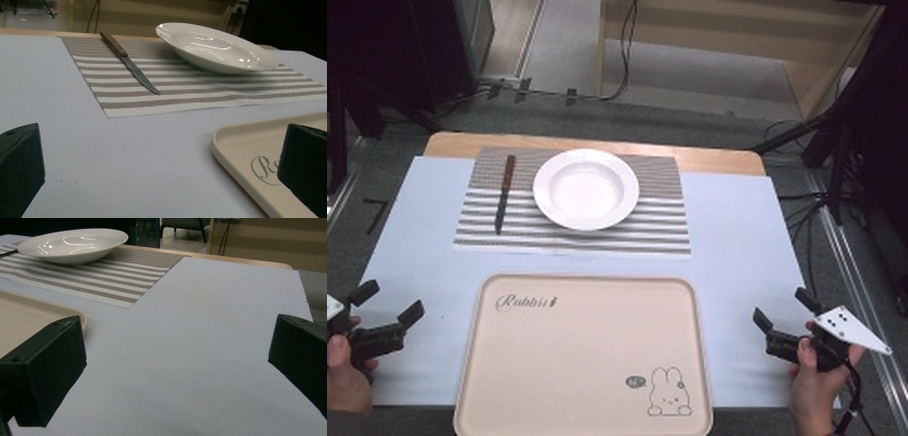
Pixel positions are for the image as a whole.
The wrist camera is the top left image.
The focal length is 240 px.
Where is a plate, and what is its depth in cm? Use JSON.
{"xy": [215, 45], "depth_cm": 47.2}
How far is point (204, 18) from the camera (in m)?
1.792
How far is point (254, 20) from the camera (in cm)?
144.4
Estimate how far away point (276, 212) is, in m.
0.161
